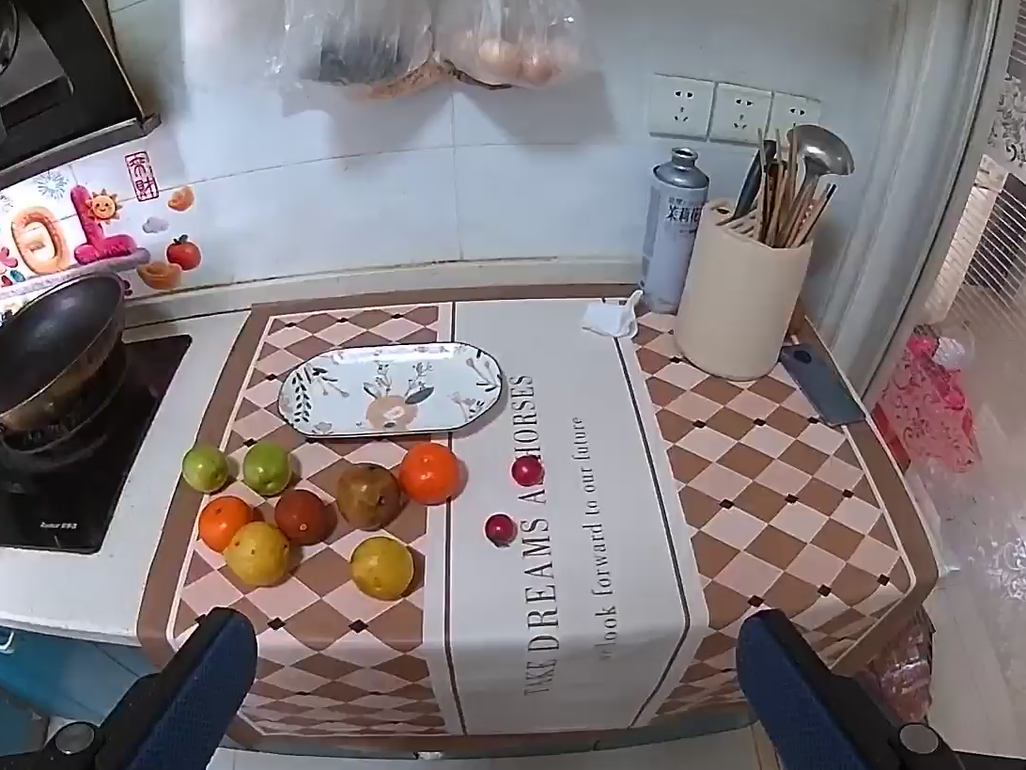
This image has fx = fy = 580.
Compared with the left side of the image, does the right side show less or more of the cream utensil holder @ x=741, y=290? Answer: More.
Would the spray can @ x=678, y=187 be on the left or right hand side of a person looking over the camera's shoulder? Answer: Right.
